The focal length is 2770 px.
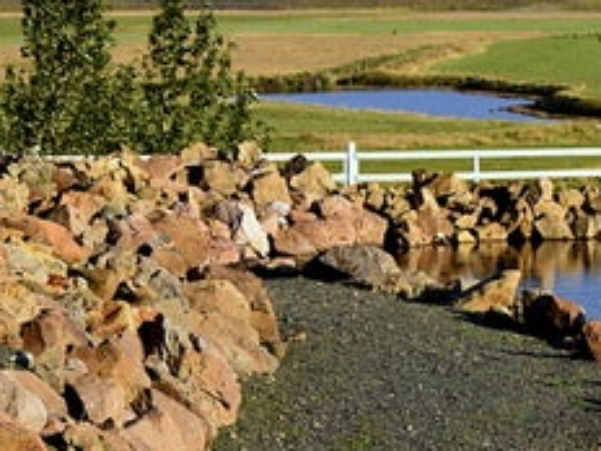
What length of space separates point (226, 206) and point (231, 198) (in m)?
1.13

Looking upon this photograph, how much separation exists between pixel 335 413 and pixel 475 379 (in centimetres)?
167

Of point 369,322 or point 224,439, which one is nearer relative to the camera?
point 224,439

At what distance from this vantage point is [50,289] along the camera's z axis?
15438 mm

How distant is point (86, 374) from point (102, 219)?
723 cm

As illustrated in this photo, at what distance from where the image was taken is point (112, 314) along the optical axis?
48.2 feet

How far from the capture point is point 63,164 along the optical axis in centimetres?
2451

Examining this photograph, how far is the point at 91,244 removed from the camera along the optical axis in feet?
61.7

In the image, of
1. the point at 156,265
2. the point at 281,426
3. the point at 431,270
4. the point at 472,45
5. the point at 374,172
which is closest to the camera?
the point at 281,426

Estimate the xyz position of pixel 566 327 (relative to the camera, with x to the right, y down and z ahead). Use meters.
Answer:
(1.71, 0.66, 18.07)

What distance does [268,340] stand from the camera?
54.1 feet

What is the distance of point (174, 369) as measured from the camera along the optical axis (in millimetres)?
13917

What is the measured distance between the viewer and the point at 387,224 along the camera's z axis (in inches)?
1112

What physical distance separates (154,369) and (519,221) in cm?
1540

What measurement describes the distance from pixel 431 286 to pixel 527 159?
50.3ft

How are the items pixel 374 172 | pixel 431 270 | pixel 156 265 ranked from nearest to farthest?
1. pixel 156 265
2. pixel 431 270
3. pixel 374 172

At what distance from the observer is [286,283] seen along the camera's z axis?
20.7 m

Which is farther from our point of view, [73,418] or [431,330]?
[431,330]

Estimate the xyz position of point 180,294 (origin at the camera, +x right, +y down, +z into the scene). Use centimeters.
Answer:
(-70, 40, 1614)

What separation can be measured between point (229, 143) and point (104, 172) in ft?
21.0

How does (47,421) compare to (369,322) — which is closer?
(47,421)

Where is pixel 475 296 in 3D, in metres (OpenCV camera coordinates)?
(1.21, 0.49, 19.32)

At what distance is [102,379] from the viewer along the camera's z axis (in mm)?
12889
